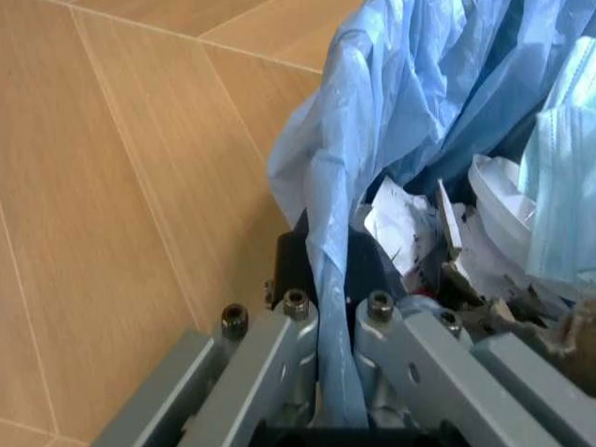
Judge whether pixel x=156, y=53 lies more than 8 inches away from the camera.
Yes.
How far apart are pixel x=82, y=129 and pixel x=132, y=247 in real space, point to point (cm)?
Around 15.0 centimeters.
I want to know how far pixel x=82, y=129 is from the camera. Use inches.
Around 15.1 inches.
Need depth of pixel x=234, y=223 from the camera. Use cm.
Around 35.5 centimeters.
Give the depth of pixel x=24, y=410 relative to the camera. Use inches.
Around 11.1 inches.
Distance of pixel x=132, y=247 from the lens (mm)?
Around 338 millimeters.
